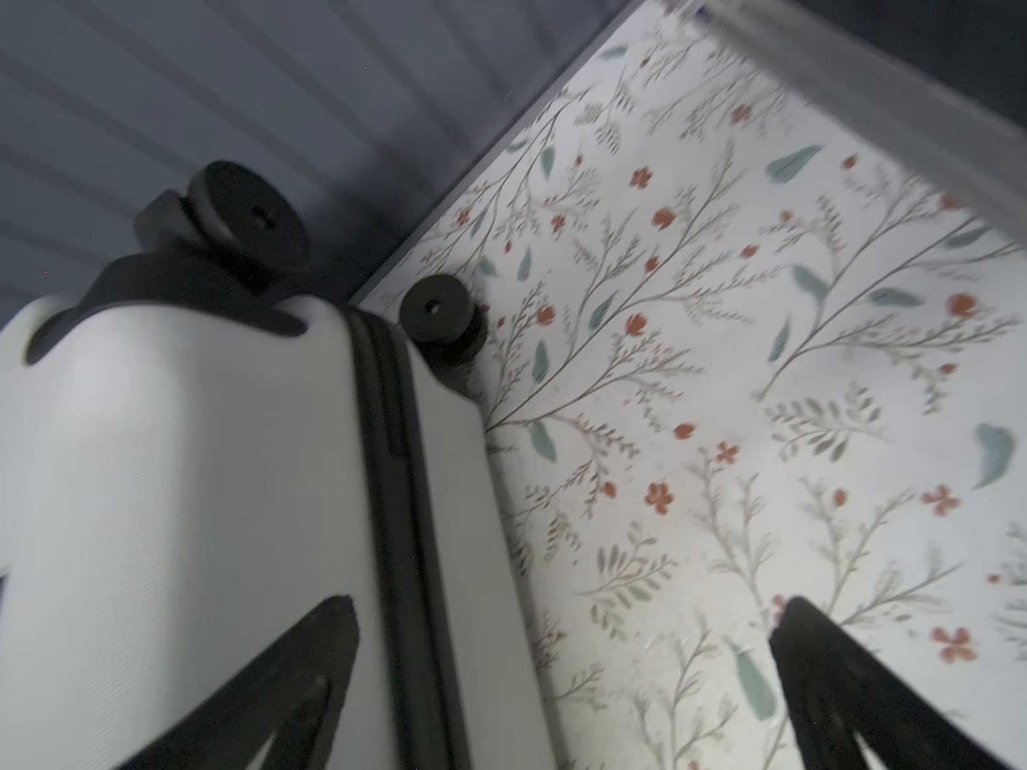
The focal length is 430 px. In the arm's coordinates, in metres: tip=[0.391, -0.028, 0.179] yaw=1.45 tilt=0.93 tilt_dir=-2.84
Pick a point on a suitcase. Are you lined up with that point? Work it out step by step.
Suitcase: at (244, 589)
Where the gripper would land if lowered straight down: (711, 576)
Gap right in the image ≈ -0.115 m
Gap up in the image ≈ 0.003 m
Image right, in the arm's axes = (cos(yaw), sin(yaw)) = (cos(1.45), sin(1.45)) = (0.121, 0.993)
Image up, in the arm's axes = (-sin(yaw), cos(yaw)) = (-0.993, 0.121)
Move = gap right × image right + gap up × image up = -0.115 × (0.121, 0.993) + 0.003 × (-0.993, 0.121) = (-0.017, -0.114) m
Goal = tip + move = (0.391, -0.028) + (-0.017, -0.114) = (0.374, -0.142) m
Distance to move = √((-0.017)² + (-0.114)²) = 0.115 m
Lined up (within 0.02 m)? 0.115 ≥ 0.02, so no
